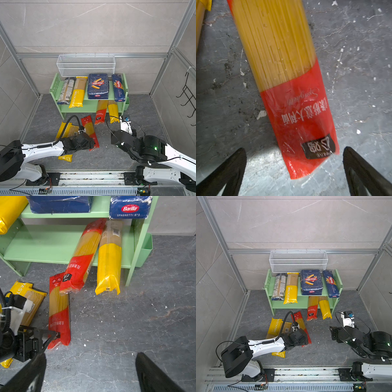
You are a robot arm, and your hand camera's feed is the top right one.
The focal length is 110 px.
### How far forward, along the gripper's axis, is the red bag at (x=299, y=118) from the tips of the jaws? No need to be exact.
3 centimeters.

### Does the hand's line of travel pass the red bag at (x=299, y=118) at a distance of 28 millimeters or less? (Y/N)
Y.

